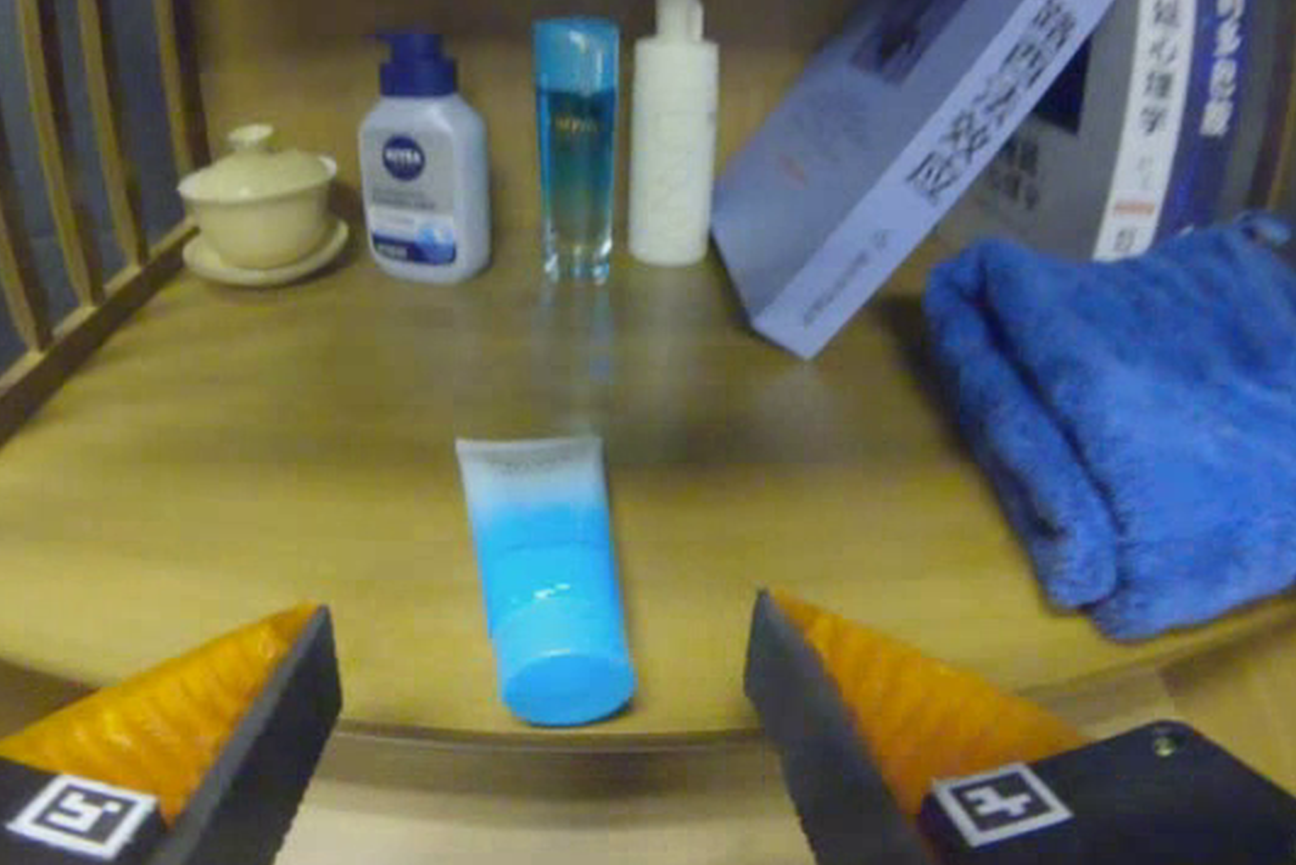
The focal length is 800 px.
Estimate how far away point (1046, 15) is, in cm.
24.0
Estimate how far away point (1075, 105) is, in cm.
29.7
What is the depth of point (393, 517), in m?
0.235
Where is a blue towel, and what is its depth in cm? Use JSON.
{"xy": [1197, 449], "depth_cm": 16.2}
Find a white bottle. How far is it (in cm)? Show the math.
Position in the image: (417, 132)
Opposite edges: (359, 157), (486, 157)
Size in the image = 486 - 359 = 127 px
Actual size ~ 6.1 cm
Distance from the camera = focal length * actual size / size in the image = 800 * 6.1 / 127 = 38.4 cm
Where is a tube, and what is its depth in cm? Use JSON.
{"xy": [537, 478], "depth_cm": 22.6}
